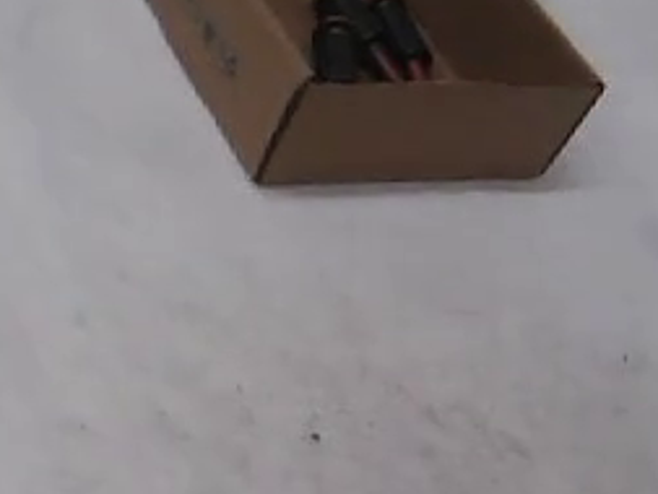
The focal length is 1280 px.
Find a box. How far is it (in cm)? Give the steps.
Pixel: (422, 136)
Edges: (145, 2), (590, 68)
Size in pixels = √((590 - 145)² + (68 - 2)²) = 450 px
Physical size ≈ 18.2 cm
Depth = focal length · physical size / size in pixels = 1280 · 18.2 / 450 = 51.8 cm
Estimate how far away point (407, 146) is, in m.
0.490
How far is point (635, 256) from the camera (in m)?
0.522
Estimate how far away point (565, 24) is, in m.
0.641
